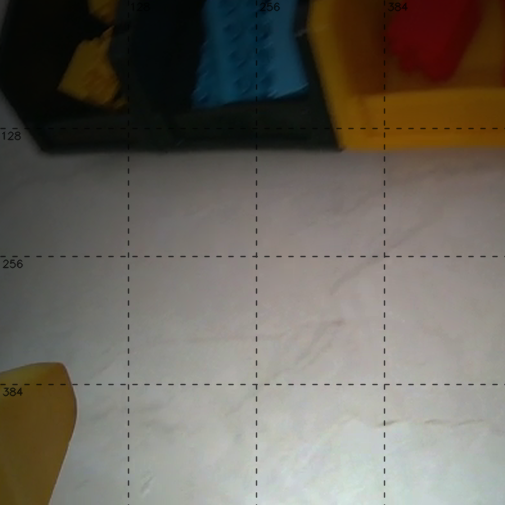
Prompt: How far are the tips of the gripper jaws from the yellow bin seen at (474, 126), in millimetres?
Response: 163

